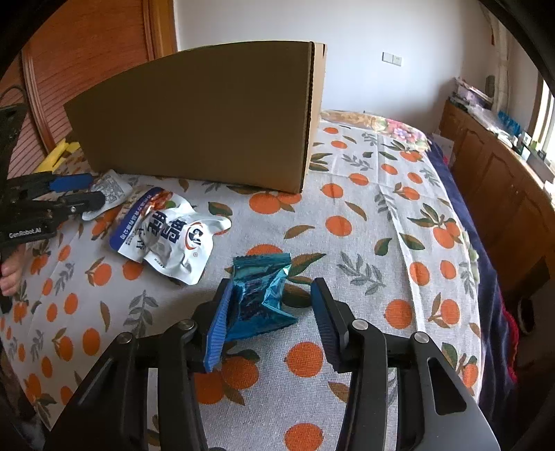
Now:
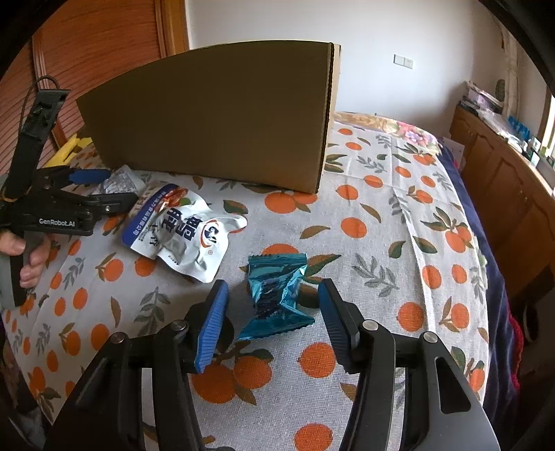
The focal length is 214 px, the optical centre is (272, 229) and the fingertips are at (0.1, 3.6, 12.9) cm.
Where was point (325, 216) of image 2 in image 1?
[310, 215]
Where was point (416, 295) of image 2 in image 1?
[404, 292]
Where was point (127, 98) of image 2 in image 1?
[114, 102]
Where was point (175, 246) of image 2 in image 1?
[161, 249]
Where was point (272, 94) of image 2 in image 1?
[254, 96]
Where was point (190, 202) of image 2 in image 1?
[175, 205]
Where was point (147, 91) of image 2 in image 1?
[134, 95]
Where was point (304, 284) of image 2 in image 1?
[289, 284]
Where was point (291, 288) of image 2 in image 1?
[274, 288]
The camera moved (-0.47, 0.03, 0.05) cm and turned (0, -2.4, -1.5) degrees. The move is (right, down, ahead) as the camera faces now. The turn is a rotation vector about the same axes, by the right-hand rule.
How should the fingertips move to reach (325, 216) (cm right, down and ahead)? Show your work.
Match in image 1: (310, 215)
Lens distortion: small
Without the rotation = (310, 215) rotated by (0, 2.4, 1.5) degrees = (320, 216)
Disparity in x = 320 - 325 = -5 px, too small to triangulate
Depth ~ 16.3 cm
Right of the camera = (x - centre x) * depth / focal length = (325 - 272) * 16.3 / 214 = 4.0 cm
Down from the camera = (y - centre y) * depth / focal length = (216 - 229) * 16.3 / 214 = -1.0 cm
Offset = (right, down, depth) - fingertips = (4.0, -1.0, 16.3) - (0.1, 3.6, 12.9) = (3.9, -4.6, 3.4) cm
Is that point where the fingertips would close? no
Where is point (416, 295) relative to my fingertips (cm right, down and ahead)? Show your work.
Match in image 1: (404, 292)
Lens distortion: too large to triangulate
Depth ~ 11.6 cm
Right of the camera ~ 9.8 cm
Down from the camera ~ 4.5 cm
Offset = (right, down, depth) - fingertips = (9.8, 4.5, 11.6) - (0.1, 3.6, 12.9) = (9.7, 0.9, -1.3) cm
Is that point where the fingertips would close? no
